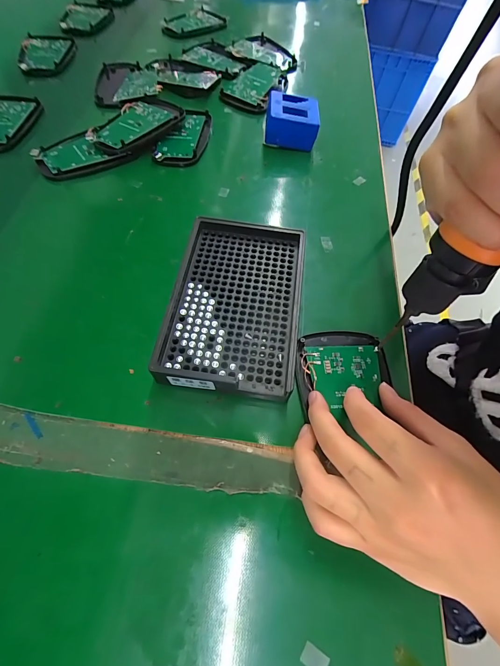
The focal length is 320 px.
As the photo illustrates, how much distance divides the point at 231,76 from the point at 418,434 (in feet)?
1.507

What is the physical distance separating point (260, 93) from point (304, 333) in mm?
326

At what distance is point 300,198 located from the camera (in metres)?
0.309

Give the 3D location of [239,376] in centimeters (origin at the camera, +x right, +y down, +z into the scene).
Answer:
(-0.6, 2.8, 20.5)

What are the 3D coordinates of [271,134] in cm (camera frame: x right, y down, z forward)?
(2.2, -20.7, 33.1)

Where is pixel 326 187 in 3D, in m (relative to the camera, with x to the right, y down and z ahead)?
(0.077, -0.146, 0.319)

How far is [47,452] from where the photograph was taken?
7.52 inches

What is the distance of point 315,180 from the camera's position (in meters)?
0.324

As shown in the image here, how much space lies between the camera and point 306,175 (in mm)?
326

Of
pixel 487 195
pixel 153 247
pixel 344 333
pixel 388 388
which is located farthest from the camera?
pixel 153 247

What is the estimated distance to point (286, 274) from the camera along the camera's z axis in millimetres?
246

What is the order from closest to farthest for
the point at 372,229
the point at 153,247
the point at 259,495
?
1. the point at 259,495
2. the point at 153,247
3. the point at 372,229

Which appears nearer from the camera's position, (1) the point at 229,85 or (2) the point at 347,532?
(2) the point at 347,532

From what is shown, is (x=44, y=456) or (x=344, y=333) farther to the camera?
(x=344, y=333)

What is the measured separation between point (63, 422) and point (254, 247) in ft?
0.602

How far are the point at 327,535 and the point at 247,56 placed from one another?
0.549 m

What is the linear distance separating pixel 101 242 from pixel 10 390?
13.7 centimetres

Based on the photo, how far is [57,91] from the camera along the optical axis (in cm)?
41.5

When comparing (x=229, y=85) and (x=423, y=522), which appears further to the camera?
(x=229, y=85)

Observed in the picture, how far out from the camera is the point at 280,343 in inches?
8.59

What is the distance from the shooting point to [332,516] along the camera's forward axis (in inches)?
6.31

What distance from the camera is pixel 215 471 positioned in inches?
7.46

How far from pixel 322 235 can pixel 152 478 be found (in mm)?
236
